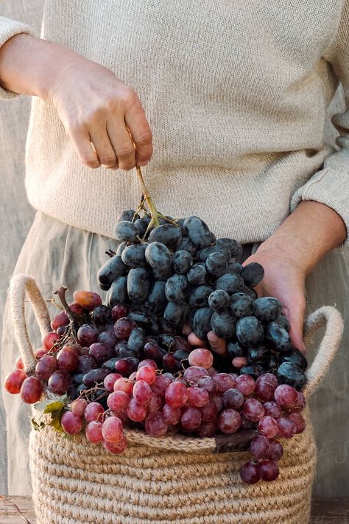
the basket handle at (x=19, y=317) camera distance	84.3 centimetres.
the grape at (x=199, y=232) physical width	1.9 centimetres.
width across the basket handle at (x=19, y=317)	3.3 centimetres.
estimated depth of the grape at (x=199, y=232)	83.8 centimetres.
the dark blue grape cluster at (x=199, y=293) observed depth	81.1 centimetres.
